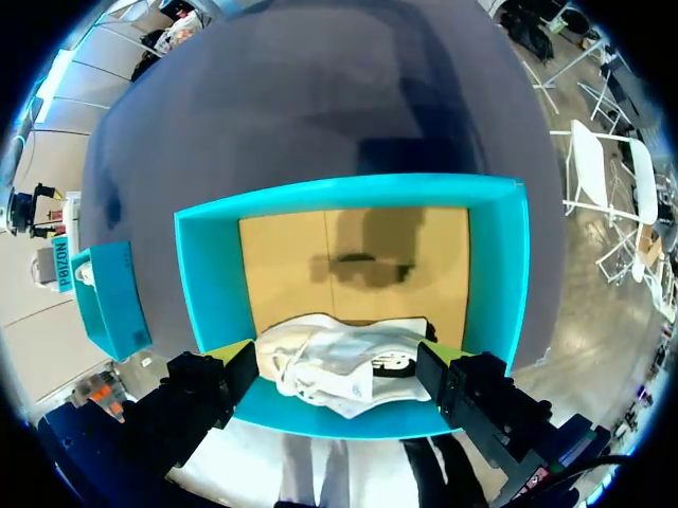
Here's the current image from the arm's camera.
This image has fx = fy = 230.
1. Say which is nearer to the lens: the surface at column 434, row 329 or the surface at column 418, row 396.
The surface at column 418, row 396
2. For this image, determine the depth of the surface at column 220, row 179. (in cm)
34.1 centimeters
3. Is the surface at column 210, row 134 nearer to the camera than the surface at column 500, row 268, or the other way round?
The surface at column 500, row 268
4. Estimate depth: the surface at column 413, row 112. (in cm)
27.6 centimeters
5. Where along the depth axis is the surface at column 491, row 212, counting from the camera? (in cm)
21.7 centimeters
